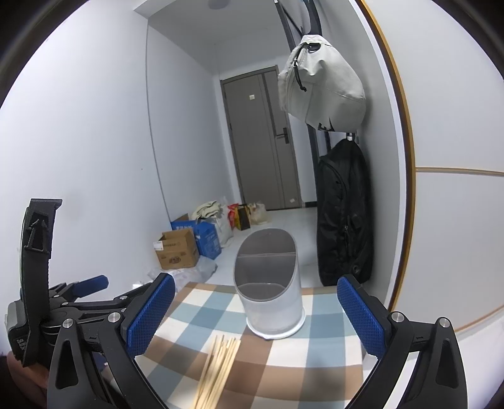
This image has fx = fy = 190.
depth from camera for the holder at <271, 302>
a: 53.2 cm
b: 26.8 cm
b
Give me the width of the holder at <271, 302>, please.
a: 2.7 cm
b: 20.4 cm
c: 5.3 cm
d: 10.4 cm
d
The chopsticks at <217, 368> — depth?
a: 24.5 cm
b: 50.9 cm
a
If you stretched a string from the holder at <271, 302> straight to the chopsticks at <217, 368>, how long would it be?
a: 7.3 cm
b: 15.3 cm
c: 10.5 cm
b
